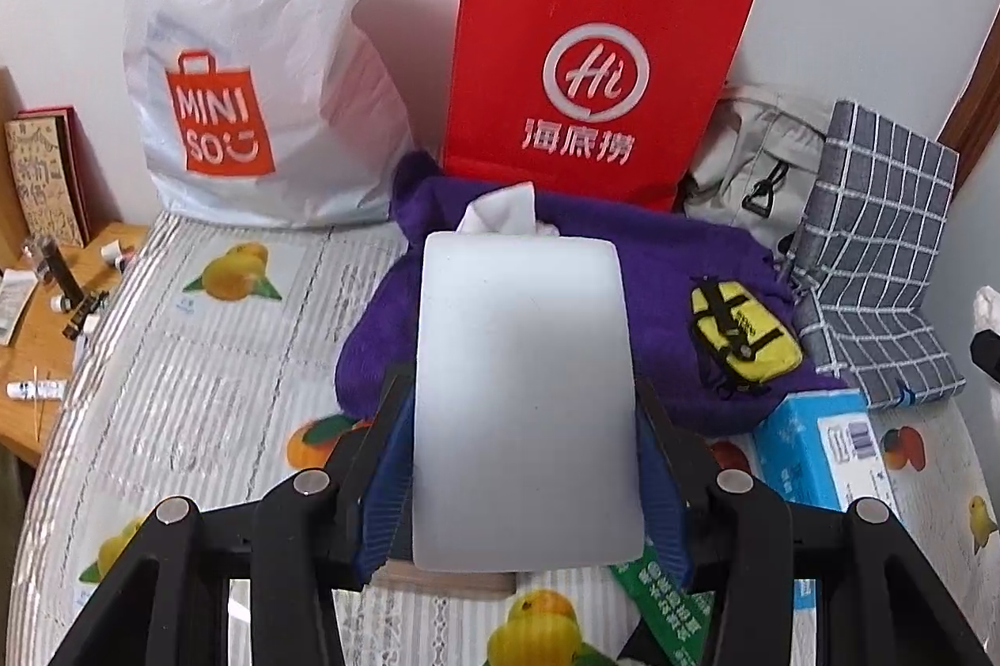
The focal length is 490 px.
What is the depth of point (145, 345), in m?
0.284
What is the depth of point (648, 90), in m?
0.372
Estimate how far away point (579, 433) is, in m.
0.107
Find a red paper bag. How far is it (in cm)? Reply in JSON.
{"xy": [592, 64], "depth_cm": 35.6}
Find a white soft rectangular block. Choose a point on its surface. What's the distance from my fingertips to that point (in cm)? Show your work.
Where the fingertips would meet: pixel (519, 391), depth ≈ 13.1 cm
White soft rectangular block: pixel (521, 333), depth ≈ 11.4 cm
Ahead = object depth - fingertip depth = 11.4 - 13.1 = -1.7 cm
Right of the fingertips ≈ 0.1 cm
Down from the fingertips ≈ -1.9 cm
Distance = sqrt(ahead^2 + right^2 + down^2) = sqrt((-1.7)^2 + 0.1^2 + (-1.9)^2) = 2.6 cm
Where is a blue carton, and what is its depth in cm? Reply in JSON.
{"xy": [818, 448], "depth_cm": 27.2}
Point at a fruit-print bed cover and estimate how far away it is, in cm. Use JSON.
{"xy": [229, 349], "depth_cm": 30.3}
